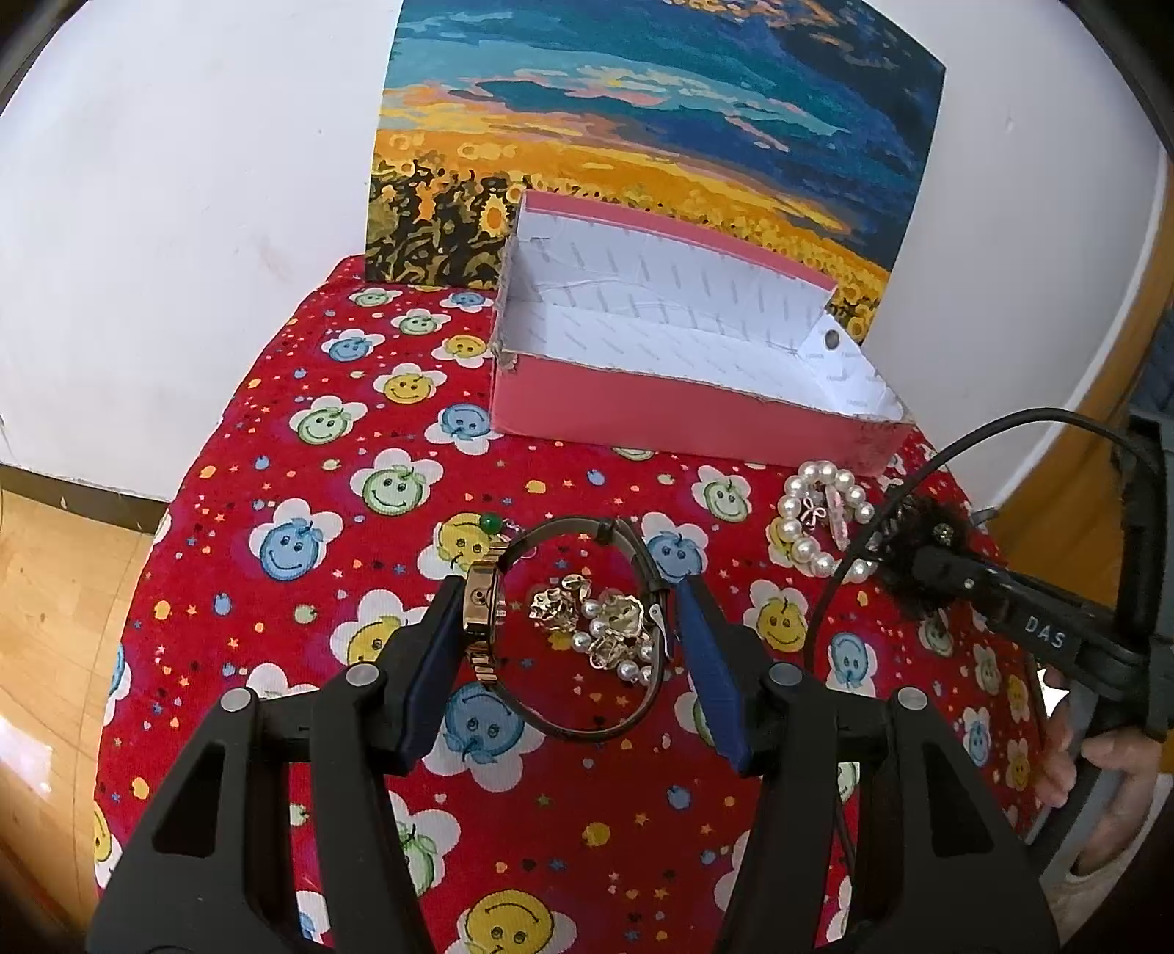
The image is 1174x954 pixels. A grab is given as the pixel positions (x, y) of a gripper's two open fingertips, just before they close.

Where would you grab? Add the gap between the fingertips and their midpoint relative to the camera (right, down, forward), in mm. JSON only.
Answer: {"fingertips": [[553, 580], [556, 640]], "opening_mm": 26, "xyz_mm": [-7, 53, 166]}

